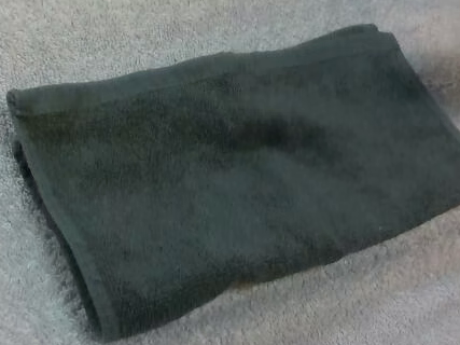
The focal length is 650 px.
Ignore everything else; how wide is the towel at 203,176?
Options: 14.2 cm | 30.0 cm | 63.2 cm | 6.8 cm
14.2 cm
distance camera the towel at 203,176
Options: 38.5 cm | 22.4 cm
38.5 cm
